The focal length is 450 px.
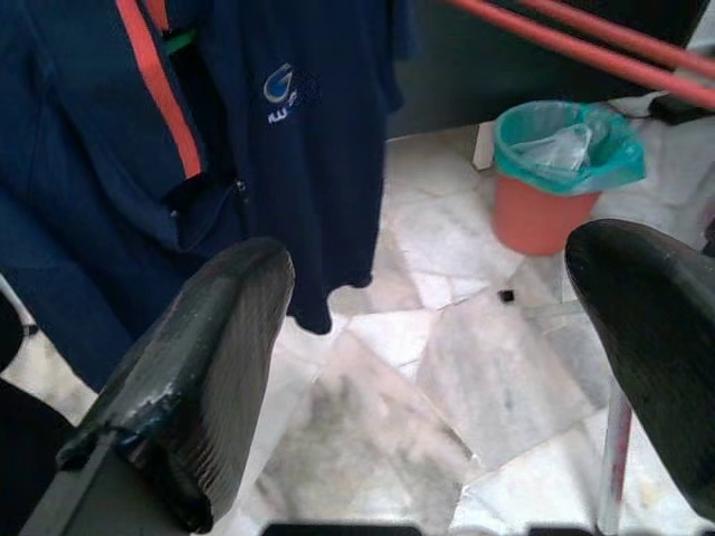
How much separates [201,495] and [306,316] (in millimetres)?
587

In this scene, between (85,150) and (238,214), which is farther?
(238,214)

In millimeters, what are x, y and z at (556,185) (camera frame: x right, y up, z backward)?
(365, 140, -817)

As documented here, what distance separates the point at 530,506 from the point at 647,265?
0.756 meters

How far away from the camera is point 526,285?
38.09 inches

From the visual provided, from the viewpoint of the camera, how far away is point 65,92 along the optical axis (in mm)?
259

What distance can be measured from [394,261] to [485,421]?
396 millimetres

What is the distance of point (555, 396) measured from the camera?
2.647ft

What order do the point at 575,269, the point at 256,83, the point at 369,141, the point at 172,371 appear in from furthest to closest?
the point at 369,141
the point at 256,83
the point at 575,269
the point at 172,371

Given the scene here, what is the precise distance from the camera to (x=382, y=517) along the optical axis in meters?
0.694

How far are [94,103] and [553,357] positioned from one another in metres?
0.841

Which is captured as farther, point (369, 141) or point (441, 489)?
point (441, 489)

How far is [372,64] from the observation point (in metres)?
0.419

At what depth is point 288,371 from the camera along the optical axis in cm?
86.6

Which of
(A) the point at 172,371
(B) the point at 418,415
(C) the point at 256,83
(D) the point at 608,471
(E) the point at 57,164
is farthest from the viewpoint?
(B) the point at 418,415

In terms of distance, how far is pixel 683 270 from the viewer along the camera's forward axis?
0.229ft

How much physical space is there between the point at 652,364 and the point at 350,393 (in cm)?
79.1

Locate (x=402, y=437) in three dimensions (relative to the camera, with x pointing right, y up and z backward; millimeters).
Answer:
(80, -302, -775)

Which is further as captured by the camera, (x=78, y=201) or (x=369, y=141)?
(x=369, y=141)

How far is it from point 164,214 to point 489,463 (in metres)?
0.657

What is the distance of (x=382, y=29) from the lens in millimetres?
415

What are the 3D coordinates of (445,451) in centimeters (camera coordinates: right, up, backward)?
(14.9, -31.9, -75.5)

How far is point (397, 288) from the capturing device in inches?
38.54
